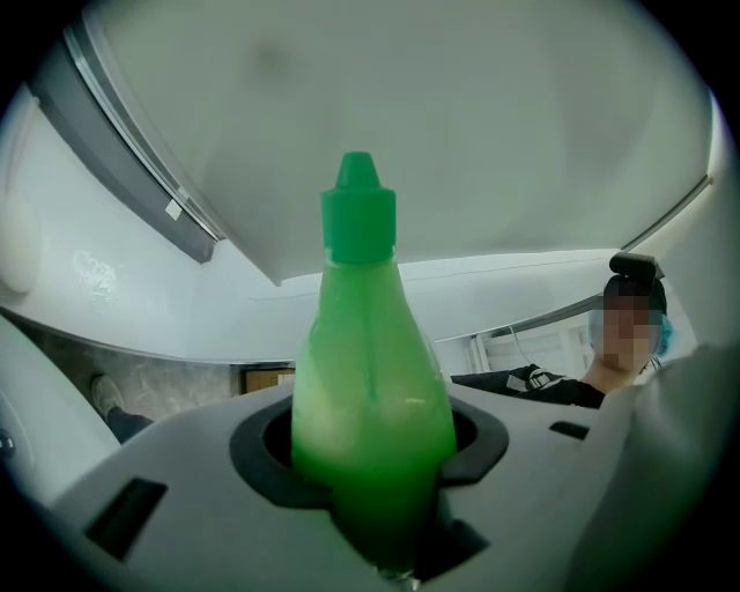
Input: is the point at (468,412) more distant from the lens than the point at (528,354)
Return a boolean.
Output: False
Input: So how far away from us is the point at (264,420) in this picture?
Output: 5.5 centimeters.
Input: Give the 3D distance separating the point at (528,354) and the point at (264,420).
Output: 81.2 centimeters.
